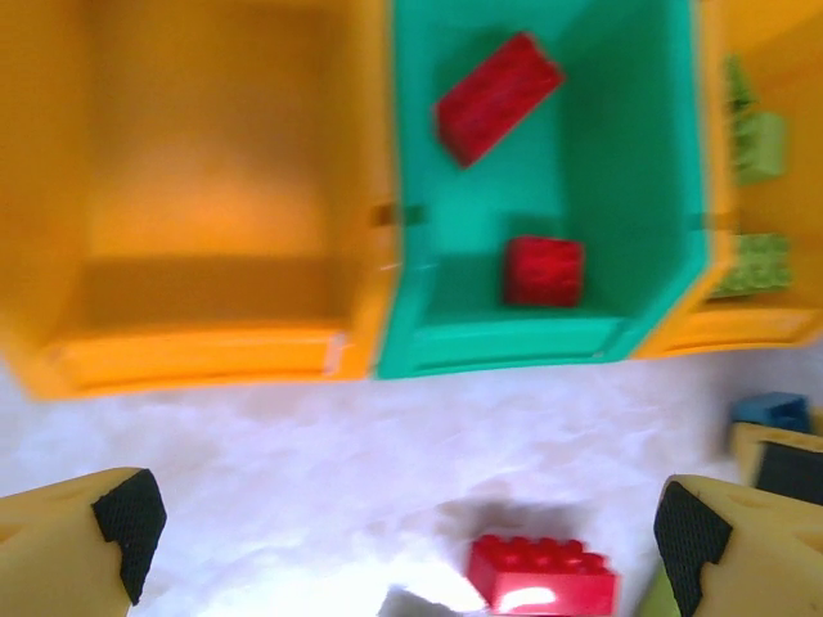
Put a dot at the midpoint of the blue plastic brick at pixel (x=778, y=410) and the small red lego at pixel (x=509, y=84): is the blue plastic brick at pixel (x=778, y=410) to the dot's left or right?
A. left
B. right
B.
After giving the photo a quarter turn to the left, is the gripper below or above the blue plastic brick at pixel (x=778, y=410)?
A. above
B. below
B.
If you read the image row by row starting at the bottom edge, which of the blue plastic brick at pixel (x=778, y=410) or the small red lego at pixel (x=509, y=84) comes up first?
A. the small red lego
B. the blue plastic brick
B.
